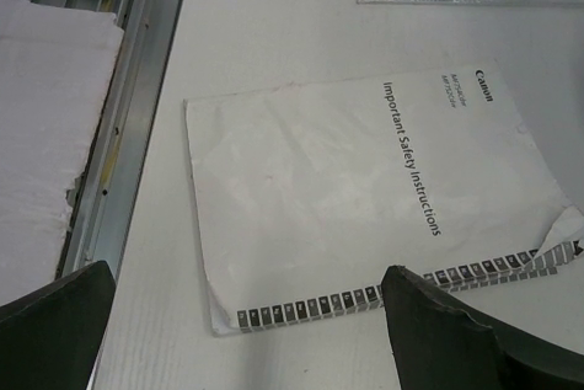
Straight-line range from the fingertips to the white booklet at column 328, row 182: 213 mm.
